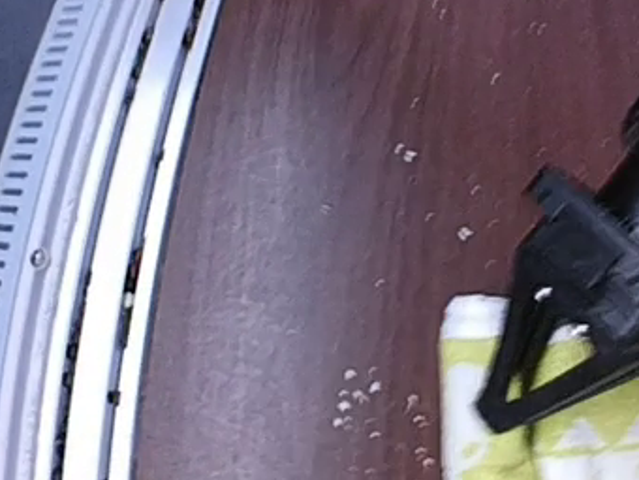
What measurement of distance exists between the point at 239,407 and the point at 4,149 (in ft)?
0.724

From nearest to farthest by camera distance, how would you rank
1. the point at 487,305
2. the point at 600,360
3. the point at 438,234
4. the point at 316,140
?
the point at 600,360 < the point at 487,305 < the point at 438,234 < the point at 316,140

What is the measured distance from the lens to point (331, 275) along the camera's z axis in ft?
1.024

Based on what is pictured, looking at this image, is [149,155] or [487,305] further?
[149,155]

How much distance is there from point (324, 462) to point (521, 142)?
0.188 metres

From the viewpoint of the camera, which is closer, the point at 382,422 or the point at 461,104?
the point at 382,422

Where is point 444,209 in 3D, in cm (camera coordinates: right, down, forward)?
(6.2, -1.5, 31.2)

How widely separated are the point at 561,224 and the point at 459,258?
102 mm

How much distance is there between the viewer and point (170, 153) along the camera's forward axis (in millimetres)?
350

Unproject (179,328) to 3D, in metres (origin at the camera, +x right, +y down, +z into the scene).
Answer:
(-0.072, 0.045, 0.318)

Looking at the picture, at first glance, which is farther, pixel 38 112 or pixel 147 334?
pixel 38 112

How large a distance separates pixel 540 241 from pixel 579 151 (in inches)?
4.67

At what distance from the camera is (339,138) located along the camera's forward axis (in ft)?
1.096

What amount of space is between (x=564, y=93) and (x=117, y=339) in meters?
0.272

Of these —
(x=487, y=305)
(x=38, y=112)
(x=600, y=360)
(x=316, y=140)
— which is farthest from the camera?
(x=38, y=112)

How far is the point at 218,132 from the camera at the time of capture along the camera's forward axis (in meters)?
0.348

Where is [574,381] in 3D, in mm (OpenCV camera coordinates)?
(95, 55, 225)

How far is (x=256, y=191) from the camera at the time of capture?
33.3cm

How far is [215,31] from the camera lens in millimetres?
372

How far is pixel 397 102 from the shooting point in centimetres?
33.5

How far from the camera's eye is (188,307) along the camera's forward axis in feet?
1.053

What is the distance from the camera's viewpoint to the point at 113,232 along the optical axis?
341 millimetres

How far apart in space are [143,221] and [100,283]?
0.135ft
